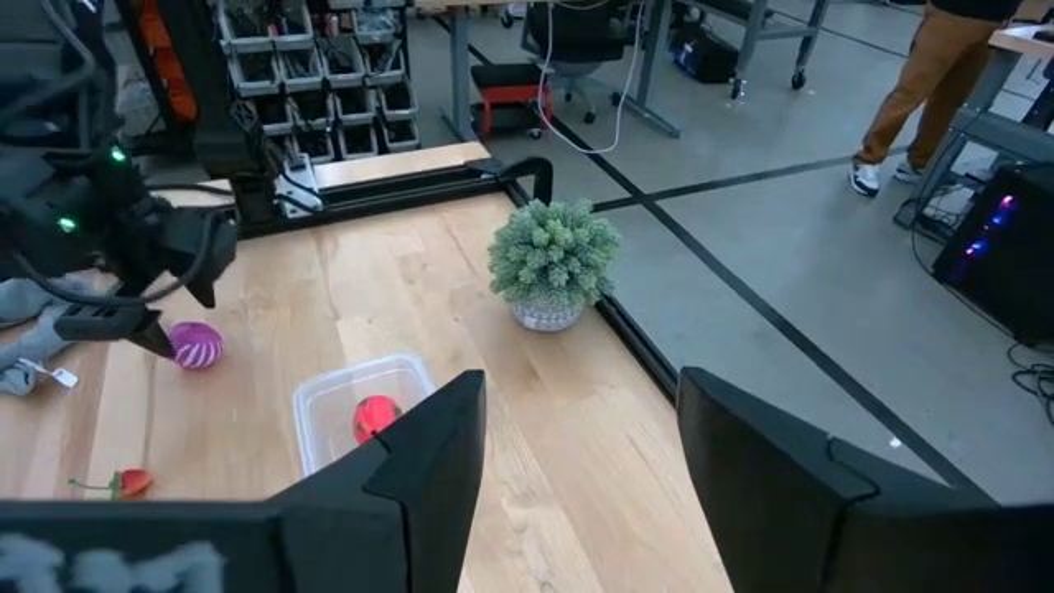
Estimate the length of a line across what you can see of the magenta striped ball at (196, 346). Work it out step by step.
Physical size ≈ 4.8 cm
Edge pixels: (196, 323), (196, 369)
Size in pixels = 369 − 323 = 46 px
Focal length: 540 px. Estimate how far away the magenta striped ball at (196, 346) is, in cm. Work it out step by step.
Depth = focal length × physical size ÷ size in pixels = 540 × 4.8 ÷ 46 = 56.3 cm
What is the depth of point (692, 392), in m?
0.098
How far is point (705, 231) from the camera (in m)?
2.346
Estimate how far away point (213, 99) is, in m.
0.611
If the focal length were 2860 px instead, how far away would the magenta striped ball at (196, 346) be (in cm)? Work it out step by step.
Depth = focal length × physical size ÷ size in pixels = 2860 × 4.8 ÷ 46 = 298.4 cm
